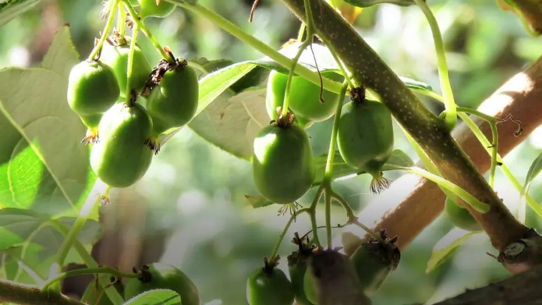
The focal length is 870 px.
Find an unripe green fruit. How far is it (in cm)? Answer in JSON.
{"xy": [366, 137], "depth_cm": 26.9}
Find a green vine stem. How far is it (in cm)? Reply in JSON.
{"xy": [330, 162], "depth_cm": 27.5}
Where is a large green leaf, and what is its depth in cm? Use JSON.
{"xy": [233, 121], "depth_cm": 38.0}
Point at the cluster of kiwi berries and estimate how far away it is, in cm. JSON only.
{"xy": [130, 115], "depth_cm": 28.2}
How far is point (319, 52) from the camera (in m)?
0.30
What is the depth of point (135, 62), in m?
0.29
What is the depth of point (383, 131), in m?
0.27
